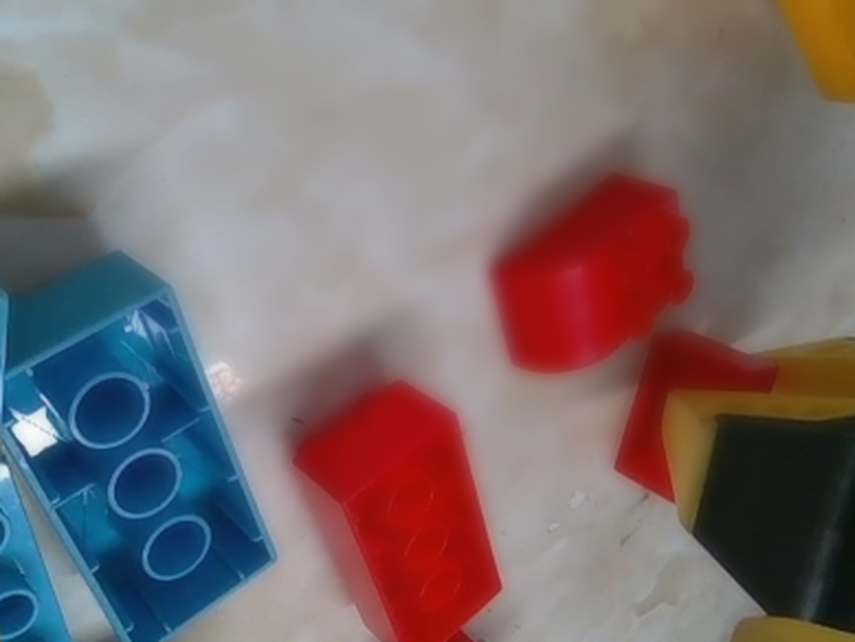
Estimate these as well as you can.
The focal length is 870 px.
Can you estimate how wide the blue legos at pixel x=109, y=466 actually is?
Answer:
about 3.2 cm
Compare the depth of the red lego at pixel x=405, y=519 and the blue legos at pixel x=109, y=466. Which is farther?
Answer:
the red lego
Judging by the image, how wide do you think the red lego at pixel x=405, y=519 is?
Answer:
about 3.4 cm
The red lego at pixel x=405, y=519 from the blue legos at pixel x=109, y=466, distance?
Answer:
about 7.3 cm
